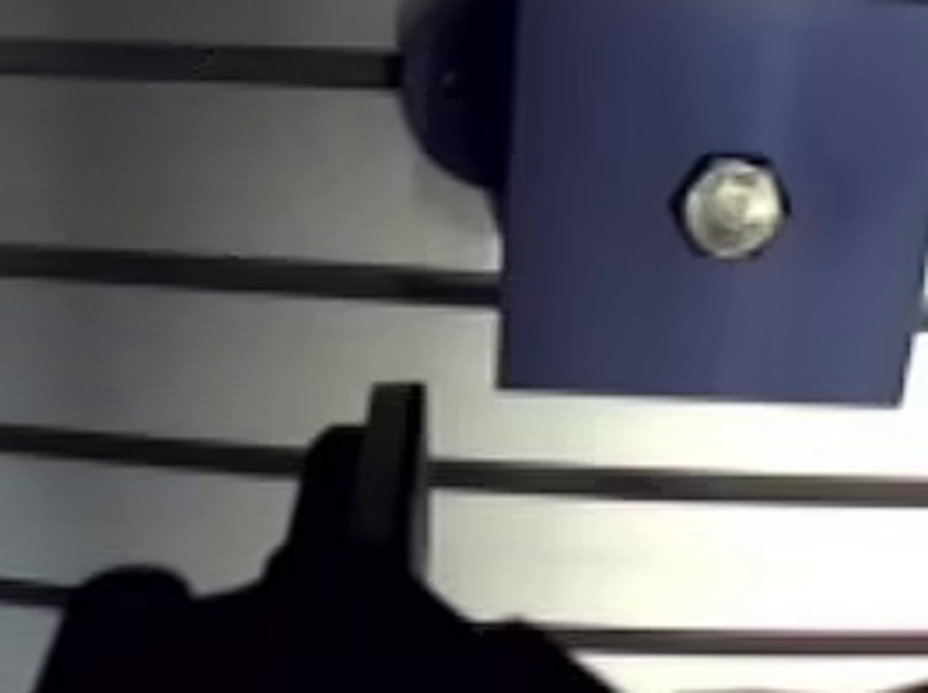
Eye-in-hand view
Question: When the metal bolt at 730,204 is dragged toward the photo's centre, which side of it trails, right or left?
Answer: right

Question: Suppose you stand behind the camera facing the same way. Which shoulder, right or left, is the blue block at 747,43 closer to?
Answer: right

